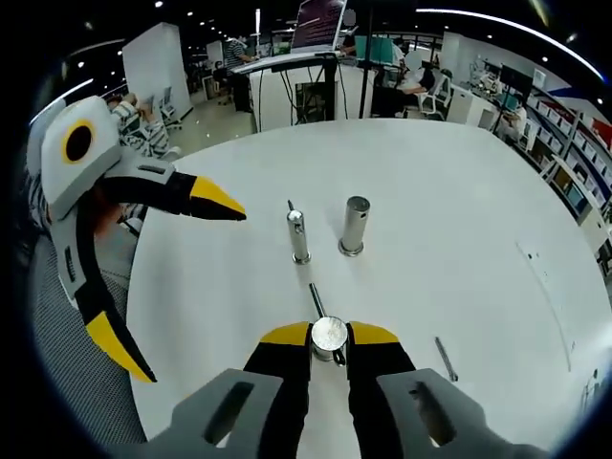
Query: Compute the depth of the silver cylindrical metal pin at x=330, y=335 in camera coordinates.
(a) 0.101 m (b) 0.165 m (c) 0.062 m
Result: a
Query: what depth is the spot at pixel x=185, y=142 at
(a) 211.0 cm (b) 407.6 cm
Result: a
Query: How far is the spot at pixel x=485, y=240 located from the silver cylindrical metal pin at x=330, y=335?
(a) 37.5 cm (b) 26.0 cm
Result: b
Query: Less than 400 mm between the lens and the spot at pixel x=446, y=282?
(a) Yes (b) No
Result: a
